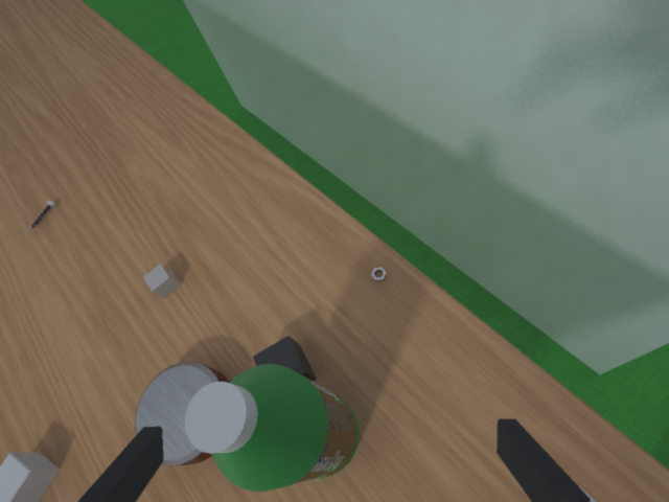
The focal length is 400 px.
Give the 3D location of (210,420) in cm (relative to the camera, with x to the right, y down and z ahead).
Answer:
(-5.6, 7.7, 18.1)

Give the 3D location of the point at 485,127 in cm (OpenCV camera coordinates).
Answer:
(24.9, -20.4, 66.1)

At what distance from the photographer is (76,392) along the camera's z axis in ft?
1.37

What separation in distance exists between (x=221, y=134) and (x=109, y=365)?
0.31 meters

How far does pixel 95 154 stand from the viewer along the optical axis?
581 millimetres

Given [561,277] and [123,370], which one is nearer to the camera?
[123,370]

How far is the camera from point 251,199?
0.48 m

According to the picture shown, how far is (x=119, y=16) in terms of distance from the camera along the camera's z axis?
2297mm

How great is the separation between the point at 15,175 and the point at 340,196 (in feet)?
3.13

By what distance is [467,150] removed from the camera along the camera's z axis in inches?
29.24

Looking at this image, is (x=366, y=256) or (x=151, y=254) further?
(x=151, y=254)

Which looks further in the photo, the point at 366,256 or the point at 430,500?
the point at 366,256

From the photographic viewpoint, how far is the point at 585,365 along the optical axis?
3.337 ft

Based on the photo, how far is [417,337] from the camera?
36.6cm

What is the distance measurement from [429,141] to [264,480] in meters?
0.74

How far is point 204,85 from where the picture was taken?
1852 millimetres

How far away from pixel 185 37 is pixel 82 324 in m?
2.05
